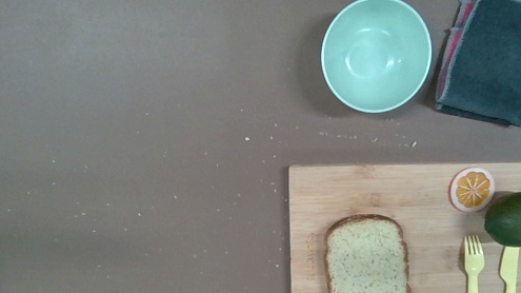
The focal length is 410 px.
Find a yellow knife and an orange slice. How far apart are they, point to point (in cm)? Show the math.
Yellow knife: pixel (511, 253), depth ~ 54.1 cm
Orange slice: pixel (473, 184), depth ~ 51.5 cm
Gap in the image plane ~ 11.0 cm
Depth gap = 54.1 - 51.5 = 2.6 cm
Straight-line distance = sqrt(gap in the image plane**2 + depth gap**2) = sqrt(11.0**2 + 2.6**2) = 11.3 cm
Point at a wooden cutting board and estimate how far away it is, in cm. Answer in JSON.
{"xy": [409, 193], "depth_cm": 52.2}
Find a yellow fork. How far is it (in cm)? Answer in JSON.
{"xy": [473, 250], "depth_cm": 53.3}
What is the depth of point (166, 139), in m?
0.515
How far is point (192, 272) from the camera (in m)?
0.563
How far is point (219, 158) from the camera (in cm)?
52.1
